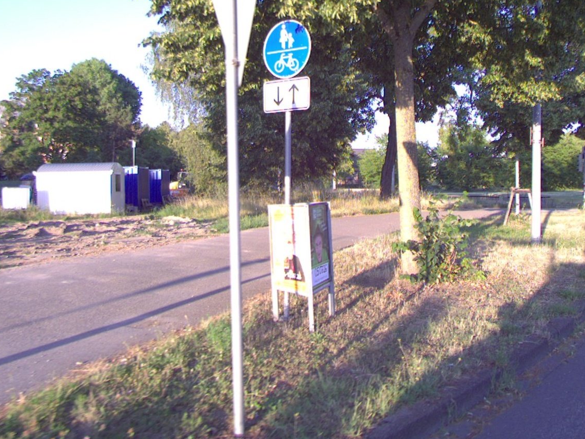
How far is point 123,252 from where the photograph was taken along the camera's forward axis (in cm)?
1005

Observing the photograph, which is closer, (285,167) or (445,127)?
(285,167)

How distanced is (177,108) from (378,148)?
52.1m

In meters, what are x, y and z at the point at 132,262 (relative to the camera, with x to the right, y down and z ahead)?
(-2.80, 0.72, 9.08)

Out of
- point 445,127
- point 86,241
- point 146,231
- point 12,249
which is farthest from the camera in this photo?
point 445,127

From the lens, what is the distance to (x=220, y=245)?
11.4 m

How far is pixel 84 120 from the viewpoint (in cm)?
7097

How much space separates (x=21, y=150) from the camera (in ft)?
216

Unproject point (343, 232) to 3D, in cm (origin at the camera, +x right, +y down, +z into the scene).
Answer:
(142, 33, 1429)

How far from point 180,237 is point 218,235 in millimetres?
961

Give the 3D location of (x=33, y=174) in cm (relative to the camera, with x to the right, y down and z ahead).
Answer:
(-1221, -206, 2417)

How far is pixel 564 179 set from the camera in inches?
2553

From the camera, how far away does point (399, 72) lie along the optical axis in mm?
7691

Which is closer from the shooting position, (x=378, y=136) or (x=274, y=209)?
(x=274, y=209)

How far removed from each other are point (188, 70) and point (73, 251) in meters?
4.89

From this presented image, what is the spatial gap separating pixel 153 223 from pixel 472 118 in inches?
785

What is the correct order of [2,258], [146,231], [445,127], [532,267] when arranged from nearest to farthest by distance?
[532,267]
[2,258]
[146,231]
[445,127]

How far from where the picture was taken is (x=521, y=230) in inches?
553

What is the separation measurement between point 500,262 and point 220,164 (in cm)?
1398

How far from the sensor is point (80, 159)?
67761 millimetres

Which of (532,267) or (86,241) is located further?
(86,241)

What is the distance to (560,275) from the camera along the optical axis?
7.85 meters

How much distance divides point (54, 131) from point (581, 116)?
59590mm
